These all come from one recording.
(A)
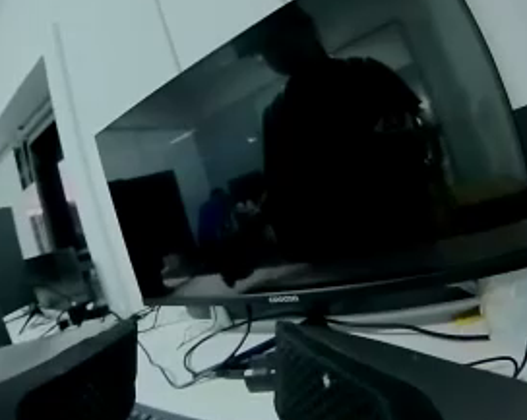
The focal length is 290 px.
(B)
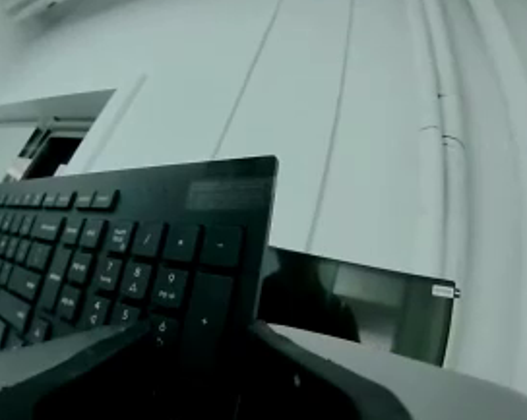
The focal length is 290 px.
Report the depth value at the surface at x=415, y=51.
70.4 cm

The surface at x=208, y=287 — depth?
11.4 cm

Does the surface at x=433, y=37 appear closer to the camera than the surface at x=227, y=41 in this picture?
yes

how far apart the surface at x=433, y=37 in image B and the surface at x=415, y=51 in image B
8.5 cm

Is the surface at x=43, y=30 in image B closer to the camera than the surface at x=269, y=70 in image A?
no

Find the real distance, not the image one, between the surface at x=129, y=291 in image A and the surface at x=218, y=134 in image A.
71.5 cm

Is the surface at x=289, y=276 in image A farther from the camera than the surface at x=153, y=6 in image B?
no

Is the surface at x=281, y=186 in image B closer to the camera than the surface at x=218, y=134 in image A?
no

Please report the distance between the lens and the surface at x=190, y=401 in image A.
38.1 cm

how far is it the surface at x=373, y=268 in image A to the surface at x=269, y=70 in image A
26.5 cm

